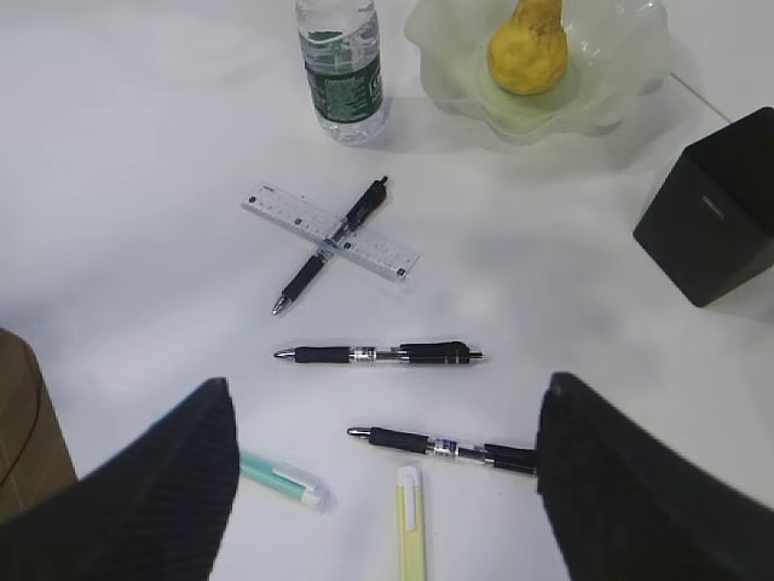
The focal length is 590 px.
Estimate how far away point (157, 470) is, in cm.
8.3
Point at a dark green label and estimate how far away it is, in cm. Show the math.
Location: (347, 97)
Edges: (312, 96), (381, 86)
Span in pixels = √((381 - 312)² + (96 - 86)²) = 70 px
True span ≈ 5.7 cm
Depth = focal length × true span / span in pixels = 590 × 5.7 / 70 = 48.0 cm
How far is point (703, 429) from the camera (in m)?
0.389
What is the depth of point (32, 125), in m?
0.553
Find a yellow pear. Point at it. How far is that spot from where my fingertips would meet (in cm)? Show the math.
Where the fingertips would meet: pixel (383, 391), depth ≈ 12.1 cm
Yellow pear: pixel (527, 55), depth ≈ 48.6 cm
Forward = object depth - fingertip depth = 48.6 - 12.1 = 36.5 cm
Right of the fingertips ≈ 11.4 cm
Down from the fingertips ≈ -19.8 cm
Distance = √(forward² + right² + down²) = √(36.5² + 11.4² + (-19.8)²) = 43.1 cm
